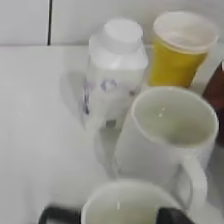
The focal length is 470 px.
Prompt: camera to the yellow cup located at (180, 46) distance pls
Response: 520 millimeters.

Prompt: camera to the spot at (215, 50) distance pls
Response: 677 millimeters.

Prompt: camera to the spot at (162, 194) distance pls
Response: 378 millimeters.

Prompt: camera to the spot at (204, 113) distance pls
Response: 454 millimeters.

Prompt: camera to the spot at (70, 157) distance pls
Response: 491 millimeters.

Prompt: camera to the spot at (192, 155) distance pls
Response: 412 millimeters.

